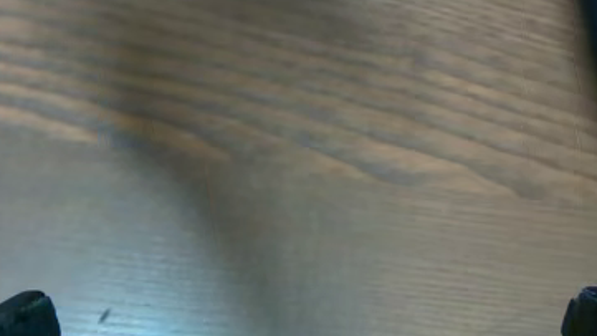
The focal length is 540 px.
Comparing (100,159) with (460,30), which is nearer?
(100,159)

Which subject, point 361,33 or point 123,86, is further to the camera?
point 361,33

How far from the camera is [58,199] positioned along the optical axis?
25.6 centimetres

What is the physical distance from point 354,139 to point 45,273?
16.3 cm

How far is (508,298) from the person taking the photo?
0.981 ft

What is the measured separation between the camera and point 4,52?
25.6cm

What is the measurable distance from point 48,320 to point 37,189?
7.00 inches

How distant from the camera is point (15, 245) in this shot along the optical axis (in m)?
0.25

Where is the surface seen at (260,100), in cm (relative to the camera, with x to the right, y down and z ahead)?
(-2.0, -3.6, 27.9)

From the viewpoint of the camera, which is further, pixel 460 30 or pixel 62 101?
pixel 460 30

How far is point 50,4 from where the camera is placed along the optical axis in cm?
26.2

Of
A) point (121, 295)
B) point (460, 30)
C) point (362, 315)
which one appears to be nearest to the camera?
point (121, 295)

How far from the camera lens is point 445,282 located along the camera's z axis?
0.29 meters

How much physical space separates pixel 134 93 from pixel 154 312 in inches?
4.17

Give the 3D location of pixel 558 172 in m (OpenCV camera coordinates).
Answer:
(0.153, 0.003, 0.312)

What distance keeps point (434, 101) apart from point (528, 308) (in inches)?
4.98

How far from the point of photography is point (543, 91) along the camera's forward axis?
1.031 feet

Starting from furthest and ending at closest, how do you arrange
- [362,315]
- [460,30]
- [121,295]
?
1. [460,30]
2. [362,315]
3. [121,295]

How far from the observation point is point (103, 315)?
0.842ft

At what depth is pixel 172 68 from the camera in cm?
27.1

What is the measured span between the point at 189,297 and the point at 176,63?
11.5 centimetres

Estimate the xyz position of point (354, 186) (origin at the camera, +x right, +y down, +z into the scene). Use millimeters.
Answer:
(30, 9, 286)

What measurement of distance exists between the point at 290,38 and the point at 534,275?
190 mm
